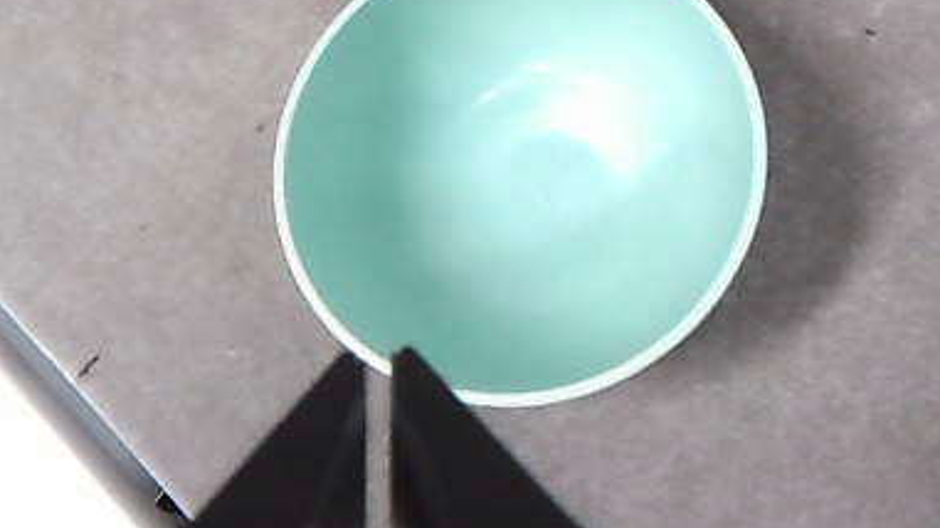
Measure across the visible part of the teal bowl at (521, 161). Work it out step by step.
Physical span ≈ 12.7 cm
Edges: (300, 78), (744, 251)
Span in pixels = √((744 - 300)² + (251 - 78)²) = 477 px
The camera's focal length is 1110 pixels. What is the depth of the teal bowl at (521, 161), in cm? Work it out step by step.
Distance from the camera = focal length × physical span / span in pixels = 1110 × 12.7 / 477 = 29.6 cm
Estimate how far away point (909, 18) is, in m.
0.301
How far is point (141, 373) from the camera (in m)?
0.341
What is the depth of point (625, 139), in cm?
31.6
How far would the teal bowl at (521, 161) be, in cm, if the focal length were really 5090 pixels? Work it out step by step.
Distance from the camera = focal length × physical span / span in pixels = 5090 × 12.7 / 477 = 135.5 cm
